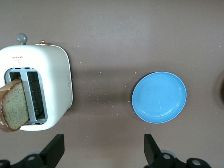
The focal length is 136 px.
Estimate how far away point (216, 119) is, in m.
0.54
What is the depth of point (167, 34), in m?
0.46
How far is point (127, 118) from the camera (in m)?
0.53
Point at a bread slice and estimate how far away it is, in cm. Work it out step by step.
Location: (14, 110)
Opposite edges: (14, 79), (14, 130)
Size in pixels = 130 - 79 = 51 px
True size ≈ 11.6 cm
Depth = focal length × true size / size in pixels = 136 × 11.6 / 51 = 30.9 cm
